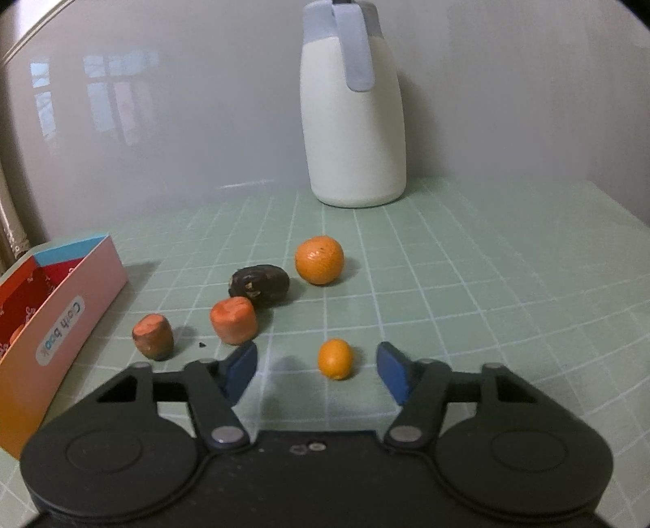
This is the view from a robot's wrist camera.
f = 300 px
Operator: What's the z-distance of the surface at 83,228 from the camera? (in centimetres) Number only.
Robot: 52.2
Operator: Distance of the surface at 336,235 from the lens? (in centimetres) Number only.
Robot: 30.4
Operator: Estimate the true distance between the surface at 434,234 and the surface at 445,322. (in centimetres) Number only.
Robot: 12.3
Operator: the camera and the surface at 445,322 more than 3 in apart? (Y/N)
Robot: Y
